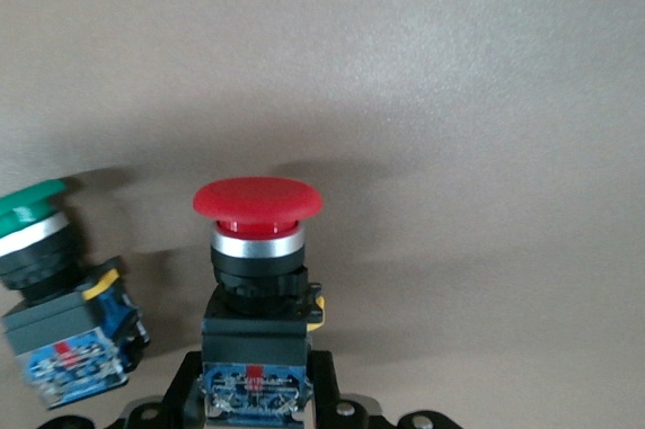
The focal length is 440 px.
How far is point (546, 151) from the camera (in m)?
0.154
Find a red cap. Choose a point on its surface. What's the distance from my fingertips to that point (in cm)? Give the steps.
Where the fingertips would meet: pixel (258, 374), depth ≈ 16.4 cm
Red cap: pixel (250, 207), depth ≈ 12.8 cm
Ahead = object depth - fingertip depth = 12.8 - 16.4 = -3.6 cm
Right of the fingertips ≈ 0.0 cm
Down from the fingertips ≈ -6.2 cm
Distance = sqrt(ahead^2 + right^2 + down^2) = sqrt((-3.6)^2 + 0.0^2 + (-6.2)^2) = 7.2 cm
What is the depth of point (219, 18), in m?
0.151
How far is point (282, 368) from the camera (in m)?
0.137
